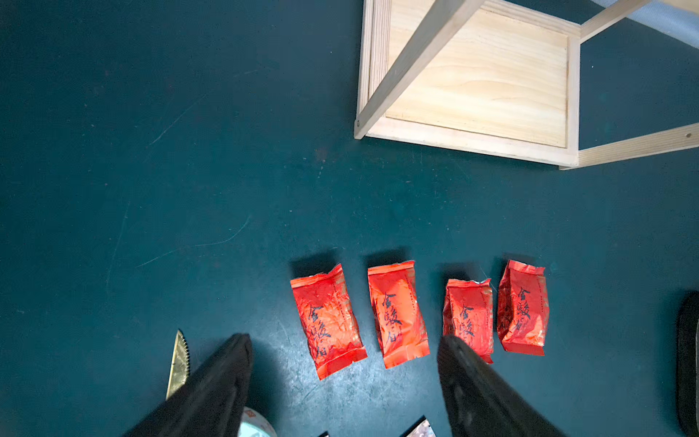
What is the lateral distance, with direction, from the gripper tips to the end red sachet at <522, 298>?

Right 8.4 in.

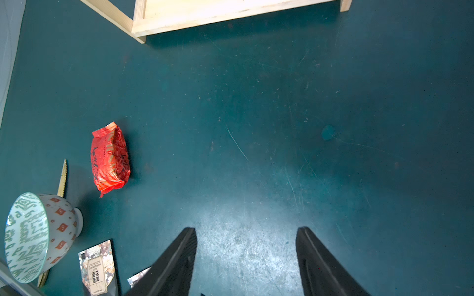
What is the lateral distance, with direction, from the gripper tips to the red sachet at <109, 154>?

Left 7.7 in.

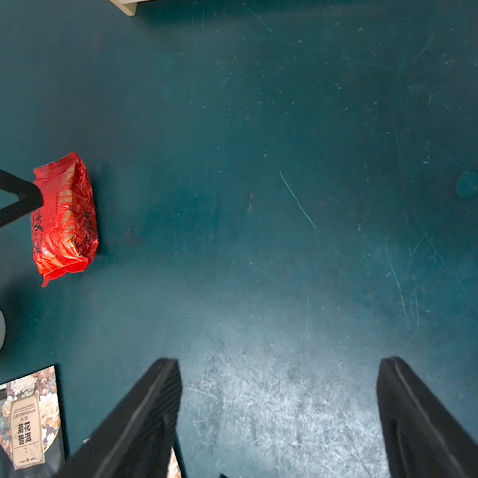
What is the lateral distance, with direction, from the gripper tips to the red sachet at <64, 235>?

Left 6.7 in.

